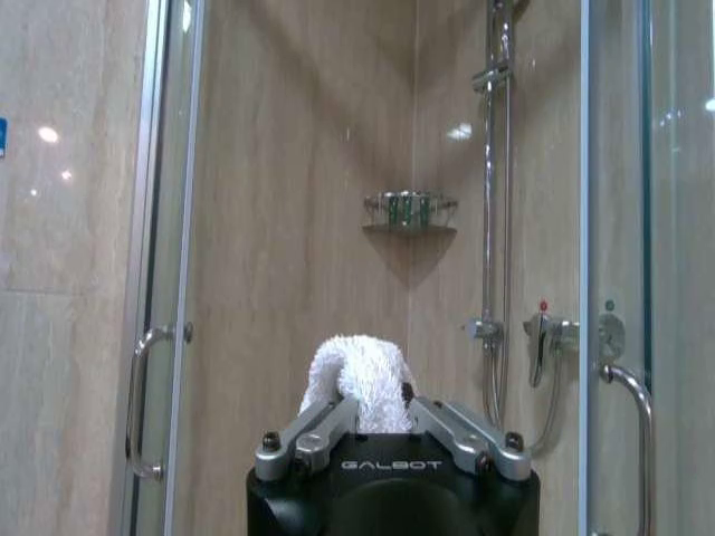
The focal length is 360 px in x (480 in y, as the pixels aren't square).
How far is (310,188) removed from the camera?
1109mm

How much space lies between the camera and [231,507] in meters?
0.963

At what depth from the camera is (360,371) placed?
18.6 centimetres

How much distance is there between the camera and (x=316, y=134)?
1.120 meters

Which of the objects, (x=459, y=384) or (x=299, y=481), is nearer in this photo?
(x=299, y=481)

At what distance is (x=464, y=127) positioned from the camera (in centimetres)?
113.0

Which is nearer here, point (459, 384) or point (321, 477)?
point (321, 477)

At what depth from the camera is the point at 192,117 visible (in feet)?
1.680

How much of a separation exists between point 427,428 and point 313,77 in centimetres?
109.4

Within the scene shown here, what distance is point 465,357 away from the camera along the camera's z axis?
1.076 meters

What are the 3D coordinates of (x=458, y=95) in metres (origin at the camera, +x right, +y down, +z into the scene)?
(0.312, -0.435, 1.152)

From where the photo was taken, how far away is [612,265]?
40.5cm

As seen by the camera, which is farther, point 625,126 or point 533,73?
point 533,73

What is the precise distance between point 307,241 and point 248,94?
1.138 ft

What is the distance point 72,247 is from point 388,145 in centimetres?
90.8

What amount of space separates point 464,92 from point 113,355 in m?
1.091

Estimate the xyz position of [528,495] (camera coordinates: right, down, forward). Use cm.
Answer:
(5.7, 5.5, 12.4)

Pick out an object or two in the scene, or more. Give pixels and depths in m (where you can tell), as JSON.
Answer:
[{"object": "corner shelf", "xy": [411, 211], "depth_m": 1.192}, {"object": "shower mixer", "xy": [544, 332], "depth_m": 0.770}, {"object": "glass door handle", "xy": [139, 400]}]
